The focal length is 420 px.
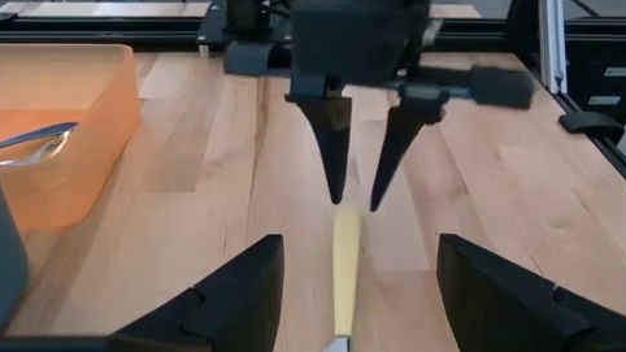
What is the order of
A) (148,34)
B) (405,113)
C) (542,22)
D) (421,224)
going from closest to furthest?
(405,113) < (421,224) < (542,22) < (148,34)

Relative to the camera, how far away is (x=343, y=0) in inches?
7.40

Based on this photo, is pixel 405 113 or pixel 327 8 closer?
pixel 327 8

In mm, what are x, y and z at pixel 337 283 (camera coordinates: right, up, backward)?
(16, -72, -278)

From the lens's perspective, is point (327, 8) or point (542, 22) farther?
point (542, 22)

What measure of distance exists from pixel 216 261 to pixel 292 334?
0.078m

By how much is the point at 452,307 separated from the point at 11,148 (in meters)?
0.431

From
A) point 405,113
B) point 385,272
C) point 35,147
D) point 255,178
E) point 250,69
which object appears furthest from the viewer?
point 35,147

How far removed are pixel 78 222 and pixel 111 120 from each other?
0.091 metres

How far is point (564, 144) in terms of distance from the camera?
1.305 feet

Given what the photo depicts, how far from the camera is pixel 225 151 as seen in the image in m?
0.389

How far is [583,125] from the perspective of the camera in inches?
16.07

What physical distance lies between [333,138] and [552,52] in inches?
14.39

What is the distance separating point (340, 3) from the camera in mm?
185

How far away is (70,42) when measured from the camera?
0.541m

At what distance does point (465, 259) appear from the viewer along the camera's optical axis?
3.43 inches

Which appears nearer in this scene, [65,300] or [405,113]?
[405,113]

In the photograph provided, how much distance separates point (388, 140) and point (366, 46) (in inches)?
2.87

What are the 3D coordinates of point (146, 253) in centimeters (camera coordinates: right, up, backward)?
(-11.8, -5.5, -29.9)

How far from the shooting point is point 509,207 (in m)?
0.335

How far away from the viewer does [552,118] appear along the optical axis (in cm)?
43.4

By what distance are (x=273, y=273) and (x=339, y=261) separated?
8.16 inches

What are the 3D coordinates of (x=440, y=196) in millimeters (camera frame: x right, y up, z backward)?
(106, -17, -344)
